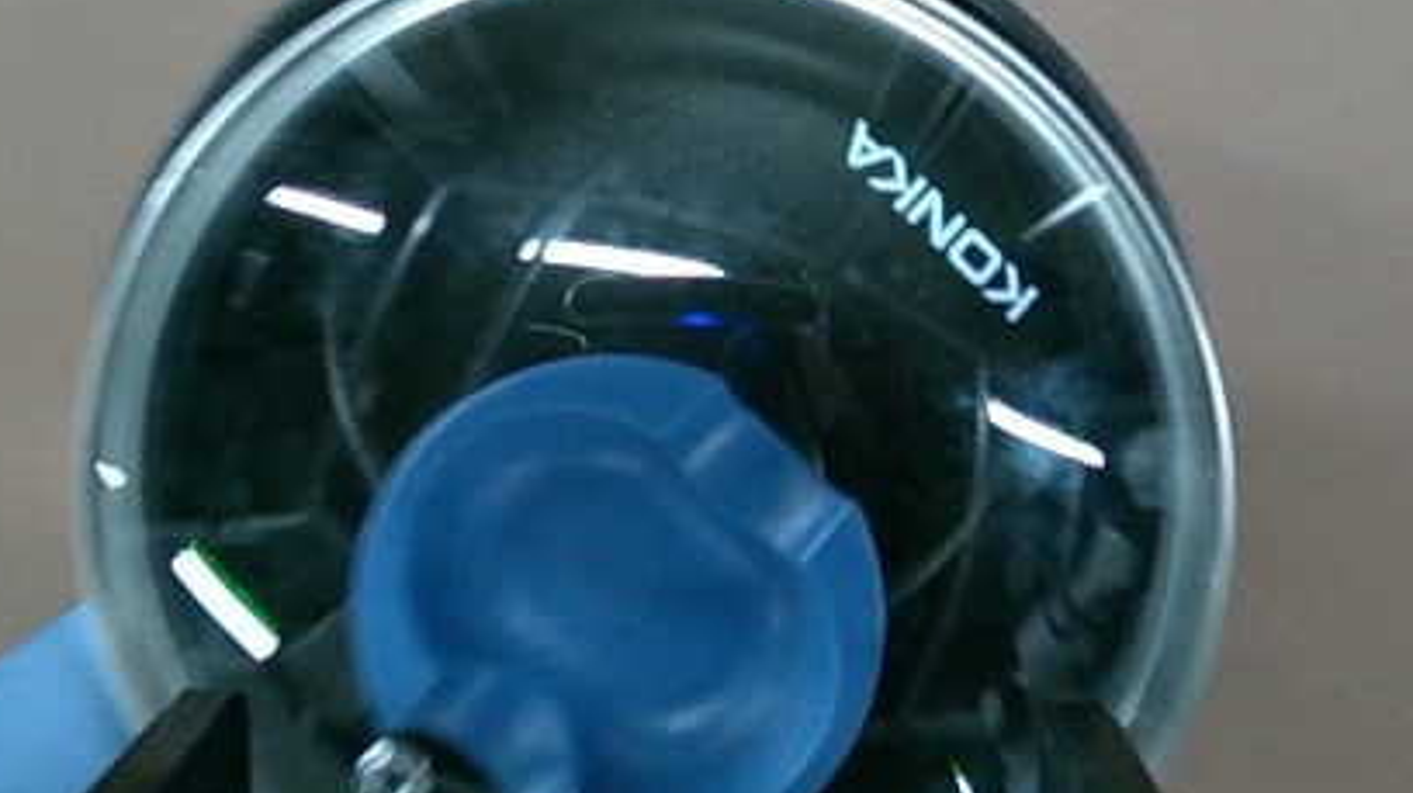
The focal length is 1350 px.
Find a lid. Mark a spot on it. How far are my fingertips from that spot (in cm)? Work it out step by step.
Where the fingertips would meet: pixel (650, 723), depth ≈ 16.4 cm
Lid: pixel (621, 157), depth ≈ 18.5 cm
Forward = object depth − fingertip depth = 18.5 − 16.4 = 2.1 cm
Right of the fingertips ≈ -0.5 cm
Down from the fingertips ≈ -7.0 cm
Distance = √(forward² + right² + down²) = √(2.1² + (-0.5)² + (-7.0)²) = 7.3 cm
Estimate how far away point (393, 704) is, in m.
0.163
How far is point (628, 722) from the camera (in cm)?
16.2
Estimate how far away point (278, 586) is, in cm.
19.6
